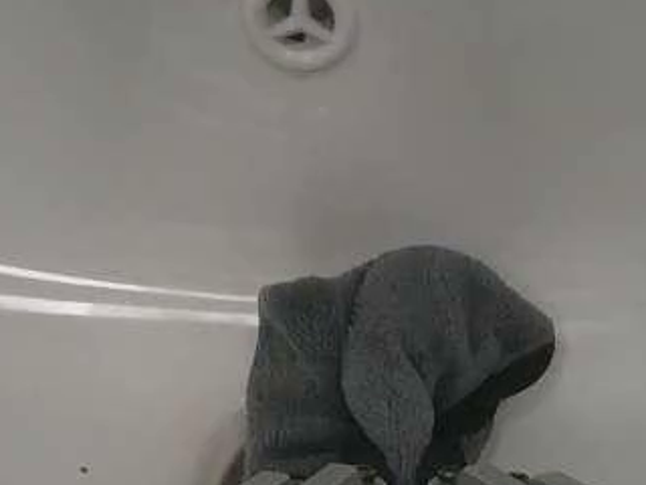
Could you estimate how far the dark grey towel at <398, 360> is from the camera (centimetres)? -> approx. 18.7 centimetres
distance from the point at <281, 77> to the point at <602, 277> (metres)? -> approx. 0.110 metres
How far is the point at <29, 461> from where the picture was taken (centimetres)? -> approx. 24.0 centimetres
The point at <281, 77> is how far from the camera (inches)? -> approx. 8.5 inches
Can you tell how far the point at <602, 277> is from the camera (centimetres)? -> approx. 23.0 centimetres
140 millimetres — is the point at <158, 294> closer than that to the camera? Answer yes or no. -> no
